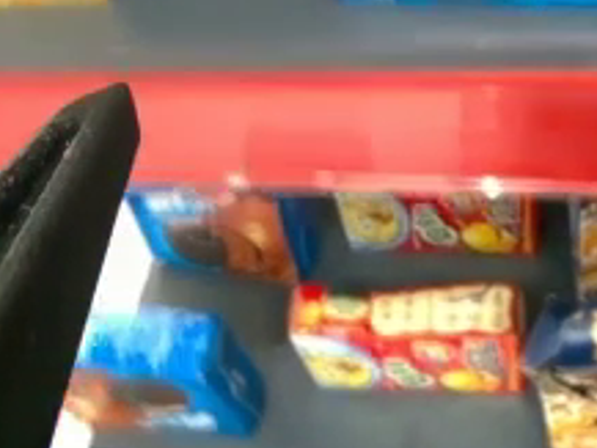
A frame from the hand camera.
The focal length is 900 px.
Between the spot at (x=342, y=430) and the spot at (x=306, y=185), the more distant from the lens is the spot at (x=342, y=430).
Between the spot at (x=474, y=9) and the spot at (x=287, y=267), the more distant from the lens is the spot at (x=287, y=267).
Between the spot at (x=477, y=298) and the spot at (x=45, y=325), the more distant from the lens is the spot at (x=477, y=298).
Looking through the camera, the spot at (x=169, y=17) is about 306 mm away.
